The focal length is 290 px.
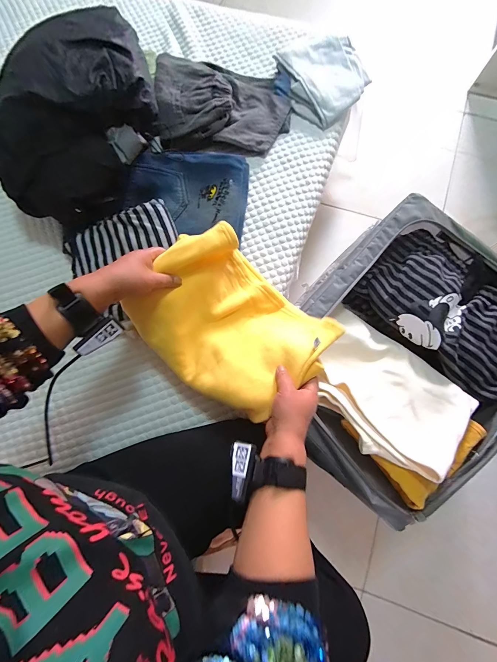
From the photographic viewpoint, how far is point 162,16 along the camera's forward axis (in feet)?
2.58

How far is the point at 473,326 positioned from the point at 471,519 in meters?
0.70

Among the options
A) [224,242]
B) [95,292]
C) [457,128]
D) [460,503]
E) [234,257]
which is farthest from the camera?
[457,128]

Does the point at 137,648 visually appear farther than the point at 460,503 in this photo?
No

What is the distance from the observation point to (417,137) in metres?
1.12

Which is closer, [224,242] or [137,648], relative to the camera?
[137,648]

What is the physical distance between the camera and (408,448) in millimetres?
517

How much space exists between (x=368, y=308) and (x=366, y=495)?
1.309ft

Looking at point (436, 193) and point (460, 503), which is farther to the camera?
point (436, 193)

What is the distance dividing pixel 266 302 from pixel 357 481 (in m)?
0.38

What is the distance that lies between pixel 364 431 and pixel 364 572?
0.61 metres

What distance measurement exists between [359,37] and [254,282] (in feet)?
4.57

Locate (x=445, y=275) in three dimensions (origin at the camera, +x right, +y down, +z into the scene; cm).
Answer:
(42.4, -11.9, 61.3)

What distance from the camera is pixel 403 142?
1.09 m

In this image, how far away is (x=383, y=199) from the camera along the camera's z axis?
110.4cm

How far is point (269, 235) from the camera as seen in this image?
0.64 m

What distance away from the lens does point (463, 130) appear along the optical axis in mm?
1188

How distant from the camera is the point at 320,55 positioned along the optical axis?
69.5 cm

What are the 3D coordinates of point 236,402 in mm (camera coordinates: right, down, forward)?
(-20, 116, 462)

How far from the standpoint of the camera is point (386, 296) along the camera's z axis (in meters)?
0.64

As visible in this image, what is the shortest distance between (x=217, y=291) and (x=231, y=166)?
0.27 meters

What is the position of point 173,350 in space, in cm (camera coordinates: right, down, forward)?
(-13.2, 3.4, 50.5)

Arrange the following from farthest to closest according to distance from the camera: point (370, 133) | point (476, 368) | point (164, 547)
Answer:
point (370, 133), point (476, 368), point (164, 547)
